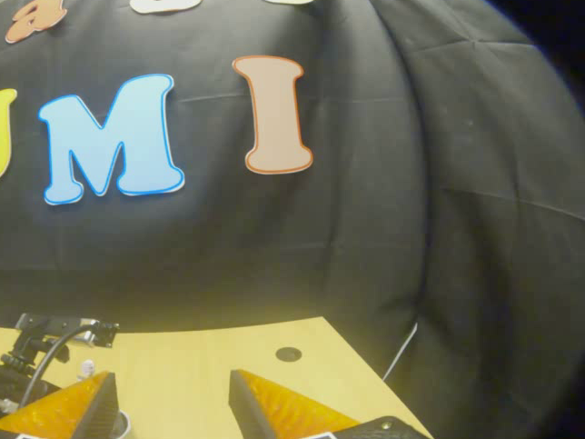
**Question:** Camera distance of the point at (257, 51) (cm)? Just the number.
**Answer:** 62.6

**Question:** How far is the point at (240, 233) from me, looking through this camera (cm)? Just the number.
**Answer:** 67.8

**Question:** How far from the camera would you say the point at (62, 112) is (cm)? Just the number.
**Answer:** 52.8

